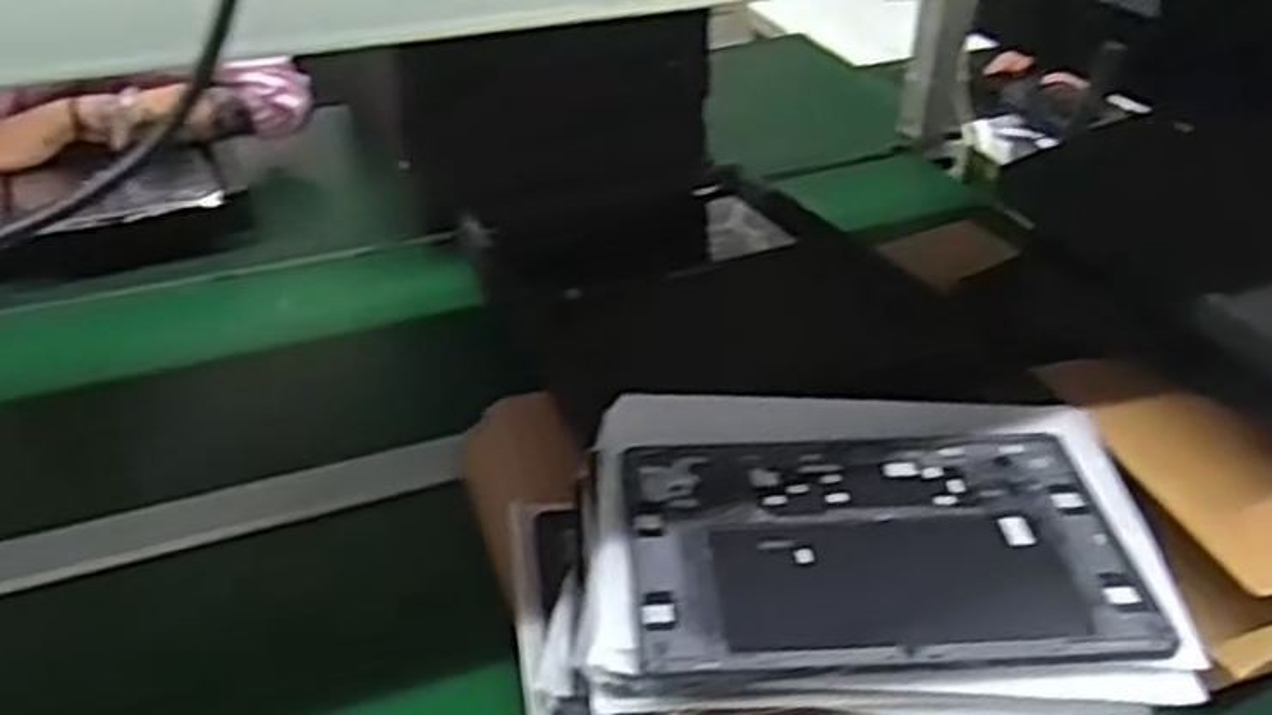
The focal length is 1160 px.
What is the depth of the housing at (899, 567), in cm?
61.3
